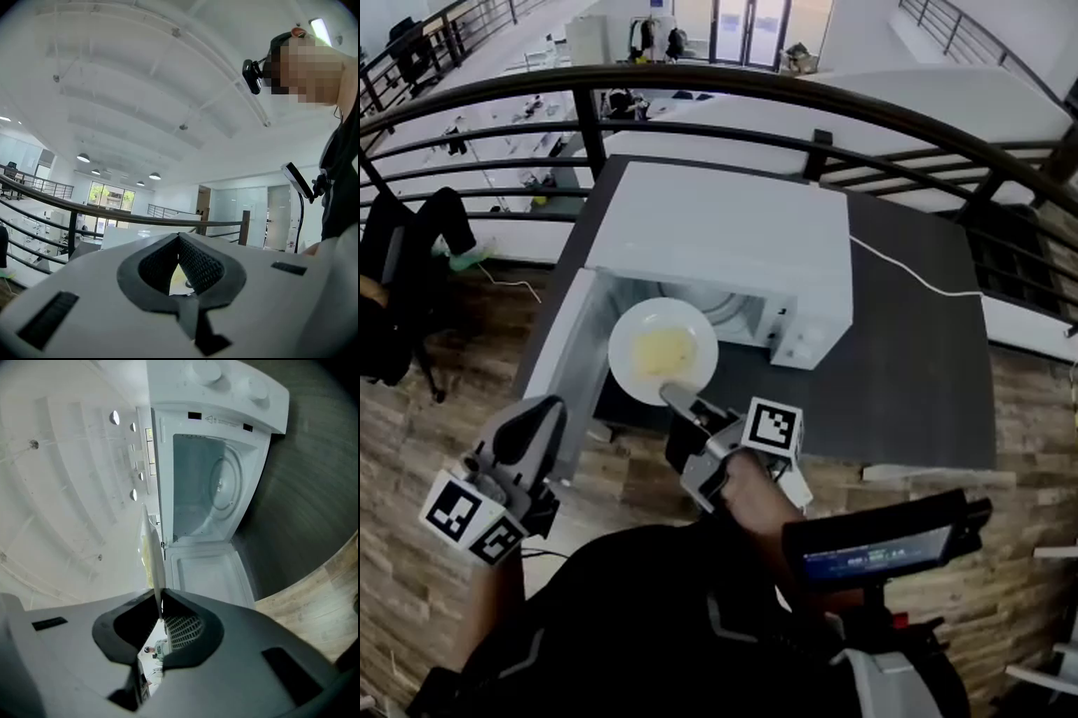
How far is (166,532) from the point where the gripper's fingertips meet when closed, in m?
0.209

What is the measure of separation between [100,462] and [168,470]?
5.415m

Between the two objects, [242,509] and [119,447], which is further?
[119,447]

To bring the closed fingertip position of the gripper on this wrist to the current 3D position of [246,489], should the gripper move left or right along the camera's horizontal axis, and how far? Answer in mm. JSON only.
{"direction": "right", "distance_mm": 196}

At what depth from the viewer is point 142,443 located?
4527 millimetres

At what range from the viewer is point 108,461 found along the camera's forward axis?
3.606 m

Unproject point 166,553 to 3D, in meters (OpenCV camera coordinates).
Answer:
(-0.036, 0.045, 0.314)

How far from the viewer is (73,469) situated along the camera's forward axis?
1.950 metres

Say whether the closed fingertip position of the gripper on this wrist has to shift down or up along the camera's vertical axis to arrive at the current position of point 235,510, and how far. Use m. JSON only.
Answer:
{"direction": "up", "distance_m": 0.135}

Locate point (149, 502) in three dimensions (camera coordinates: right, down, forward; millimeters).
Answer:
(-1816, -2266, 6207)

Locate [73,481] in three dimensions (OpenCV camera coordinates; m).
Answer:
(-3.186, -1.837, 2.056)

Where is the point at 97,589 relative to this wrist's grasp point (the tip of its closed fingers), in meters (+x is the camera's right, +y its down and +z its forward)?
(-2.735, 1.743, 2.688)

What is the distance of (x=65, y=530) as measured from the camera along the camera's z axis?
1945 millimetres

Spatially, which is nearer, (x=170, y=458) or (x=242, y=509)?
(x=170, y=458)

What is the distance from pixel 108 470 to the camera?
3.785m

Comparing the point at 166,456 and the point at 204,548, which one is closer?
the point at 166,456

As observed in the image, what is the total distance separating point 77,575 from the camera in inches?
87.37

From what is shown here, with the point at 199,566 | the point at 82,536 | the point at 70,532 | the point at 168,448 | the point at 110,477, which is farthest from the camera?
the point at 110,477

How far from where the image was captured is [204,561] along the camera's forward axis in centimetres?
31.8

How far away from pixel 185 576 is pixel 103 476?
5405 mm

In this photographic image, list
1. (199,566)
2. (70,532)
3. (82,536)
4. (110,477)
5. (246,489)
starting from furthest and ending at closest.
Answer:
(110,477)
(82,536)
(70,532)
(199,566)
(246,489)

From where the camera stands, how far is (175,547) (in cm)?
33.0

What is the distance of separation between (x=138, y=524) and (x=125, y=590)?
10.369ft

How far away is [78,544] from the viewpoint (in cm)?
235.4

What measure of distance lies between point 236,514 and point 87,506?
439.5 cm

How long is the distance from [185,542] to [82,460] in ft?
15.199

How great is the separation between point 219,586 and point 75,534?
390.2 centimetres
